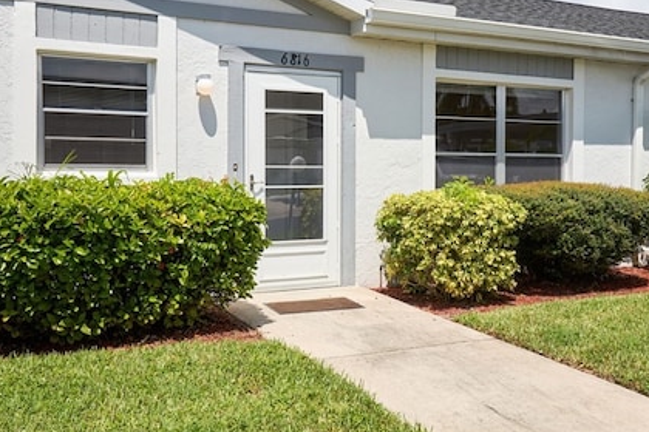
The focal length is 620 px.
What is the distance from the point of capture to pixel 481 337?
18.4ft

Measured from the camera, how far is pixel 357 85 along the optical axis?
24.1 feet

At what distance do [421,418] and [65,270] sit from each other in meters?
2.92

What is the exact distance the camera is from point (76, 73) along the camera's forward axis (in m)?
6.36

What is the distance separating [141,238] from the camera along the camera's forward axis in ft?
17.0

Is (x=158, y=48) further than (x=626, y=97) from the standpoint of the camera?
No

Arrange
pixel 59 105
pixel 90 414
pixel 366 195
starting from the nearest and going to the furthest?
pixel 90 414 → pixel 59 105 → pixel 366 195

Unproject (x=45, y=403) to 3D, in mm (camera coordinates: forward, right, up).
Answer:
(3933, -1656, -1112)

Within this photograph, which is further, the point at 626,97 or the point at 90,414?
the point at 626,97

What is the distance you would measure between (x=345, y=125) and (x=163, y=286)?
302cm

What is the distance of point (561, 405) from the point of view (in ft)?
13.1

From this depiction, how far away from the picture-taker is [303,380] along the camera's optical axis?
170 inches

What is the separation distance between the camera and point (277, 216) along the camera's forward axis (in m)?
7.19

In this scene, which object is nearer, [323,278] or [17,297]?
[17,297]

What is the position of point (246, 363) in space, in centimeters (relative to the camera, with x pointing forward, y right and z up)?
(467, -56, -107)

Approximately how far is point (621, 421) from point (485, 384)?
3.05 ft

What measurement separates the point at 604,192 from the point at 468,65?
231 cm

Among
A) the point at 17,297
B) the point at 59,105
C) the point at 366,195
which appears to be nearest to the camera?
the point at 17,297

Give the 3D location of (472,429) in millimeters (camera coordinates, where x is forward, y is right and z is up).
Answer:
(3641, 856, -1230)

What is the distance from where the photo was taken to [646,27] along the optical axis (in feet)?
34.1

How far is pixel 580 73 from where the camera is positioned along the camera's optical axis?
27.6ft

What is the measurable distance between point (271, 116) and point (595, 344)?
4.11m

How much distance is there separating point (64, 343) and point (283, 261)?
262 cm
